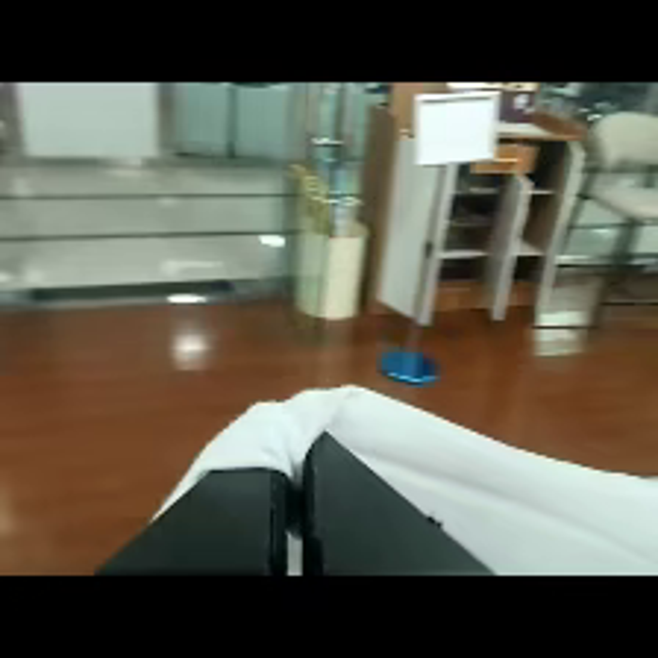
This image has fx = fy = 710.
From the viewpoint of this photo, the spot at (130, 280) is 1.62 meters away.
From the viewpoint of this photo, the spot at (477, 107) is 1.11 meters away.
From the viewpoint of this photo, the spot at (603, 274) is 1.95 meters away.
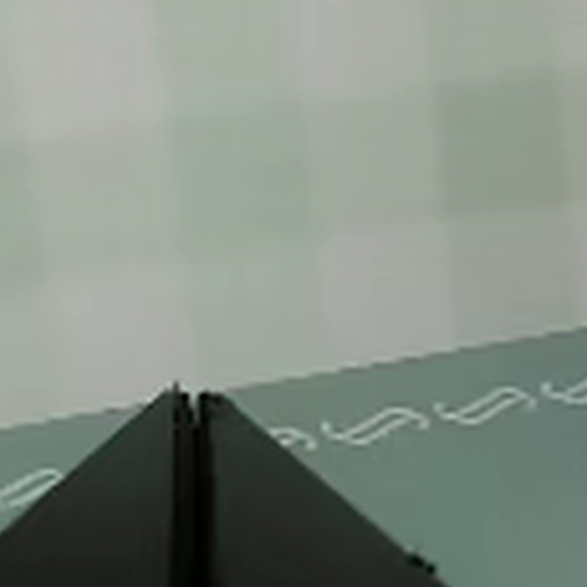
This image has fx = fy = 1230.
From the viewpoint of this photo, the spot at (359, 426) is 0.37 meters away.
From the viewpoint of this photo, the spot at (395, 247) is 0.36 meters away.
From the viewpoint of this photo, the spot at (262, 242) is 0.35 meters away.
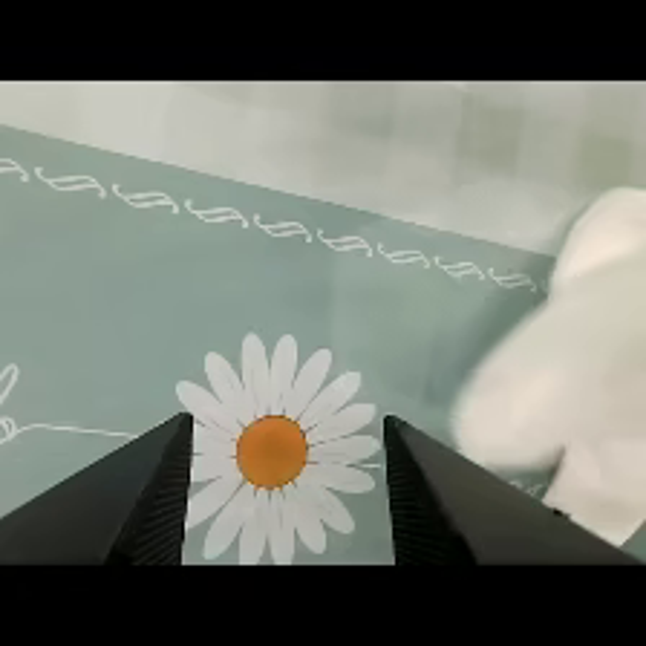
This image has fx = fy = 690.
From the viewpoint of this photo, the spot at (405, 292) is 0.38 meters away.
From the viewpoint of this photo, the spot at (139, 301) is 0.33 meters away.
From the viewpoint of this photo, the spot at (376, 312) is 0.37 meters away.
